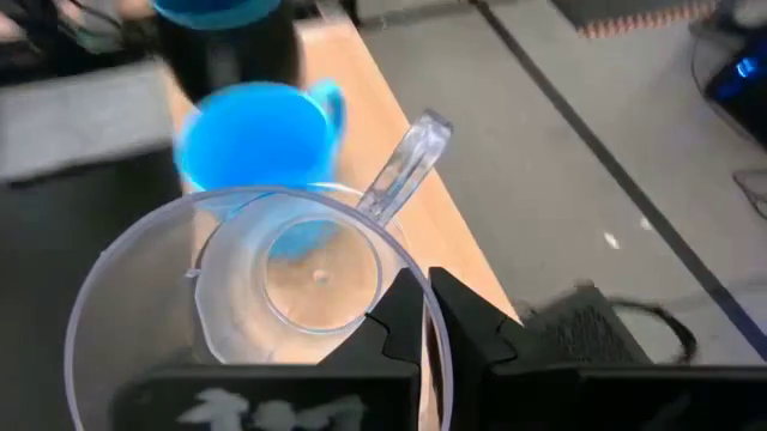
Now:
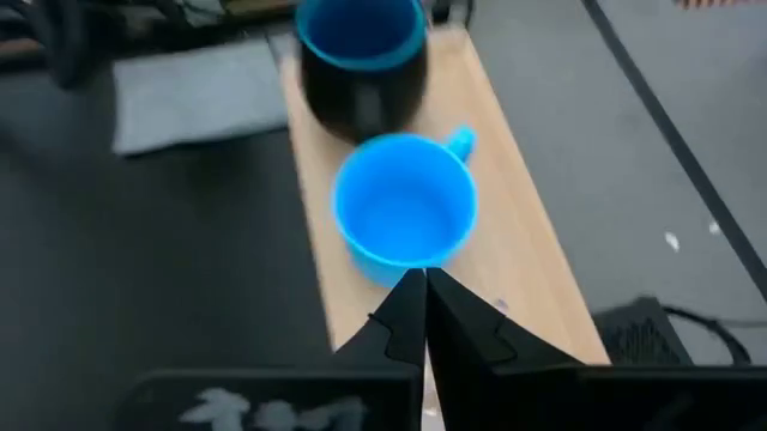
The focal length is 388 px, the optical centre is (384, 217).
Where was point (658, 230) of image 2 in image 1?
[596, 231]
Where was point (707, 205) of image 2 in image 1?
[637, 205]
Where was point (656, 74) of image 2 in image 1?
[571, 92]
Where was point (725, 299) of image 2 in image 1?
[666, 289]
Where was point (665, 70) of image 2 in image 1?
[578, 88]
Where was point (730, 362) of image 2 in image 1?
[680, 348]
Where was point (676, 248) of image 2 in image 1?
[615, 246]
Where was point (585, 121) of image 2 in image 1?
[514, 138]
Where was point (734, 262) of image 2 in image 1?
[667, 254]
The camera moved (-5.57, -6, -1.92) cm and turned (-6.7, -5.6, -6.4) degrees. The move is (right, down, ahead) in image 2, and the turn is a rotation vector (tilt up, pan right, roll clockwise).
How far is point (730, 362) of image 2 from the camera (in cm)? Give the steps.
In image 1: (680, 348)
Lens distortion: small
Corrected for the turn = (680, 348) rotated by (6.7, 5.6, 6.4) degrees = (716, 343)
Parallax in y = 343 − 362 = -19 px
Pixels from centre = 343 − 217 = 126 px
Depth = (focal length × move down − pixels from centre × move ahead) ÷ parallax = (388 × (-6) − 126 × (-1.92)) ÷ (-19) = (-2328 − (-241.92)) ÷ (-19) = -2086.08 ÷ (-19) = 109.8 cm
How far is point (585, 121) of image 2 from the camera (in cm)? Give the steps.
In image 1: (514, 138)
Lens distortion: small
Corrected for the turn = (514, 138) rotated by (6.7, 5.6, 6.4) degrees = (574, 104)
Parallax in y = 104 − 121 = -17 px
Pixels from centre = 104 − 217 = -113 px
Depth = (focal length × move down − pixels from centre × move ahead) ÷ parallax = (388 × (-6) − (-113) × (-1.92)) ÷ (-17) = (-2328 − 216.96) ÷ (-17) = -2544.96 ÷ (-17) = 149.7 cm
